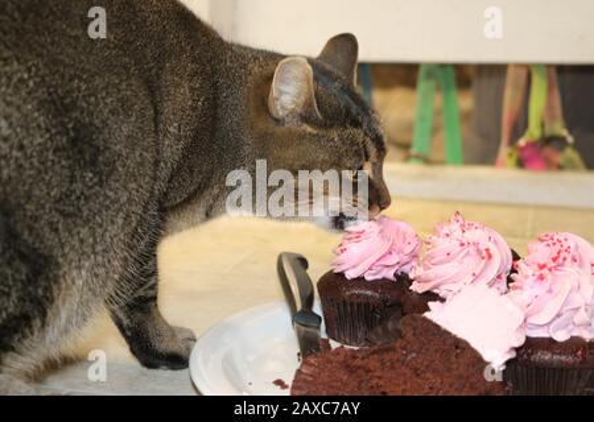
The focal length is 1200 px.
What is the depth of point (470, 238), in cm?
80.1
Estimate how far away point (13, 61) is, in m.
0.702
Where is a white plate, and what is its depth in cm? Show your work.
Pixel: (247, 354)
Edges: (193, 380), (320, 313)
Size in the image = sqrt((320 - 193)^2 + (380 - 313)^2) = 144 px
True size: about 9.5 cm
Distance from the camera = focal length * true size / size in the image = 1200 * 9.5 / 144 = 79.2 cm
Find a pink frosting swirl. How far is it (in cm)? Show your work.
Pixel: (462, 259)
Edges: (413, 272), (508, 247)
Size in the image = sqrt((508 - 413)^2 + (272 - 247)^2) = 98 px
True size: about 6.5 cm
Distance from the camera = focal length * true size / size in the image = 1200 * 6.5 / 98 = 79.6 cm
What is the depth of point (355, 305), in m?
0.830
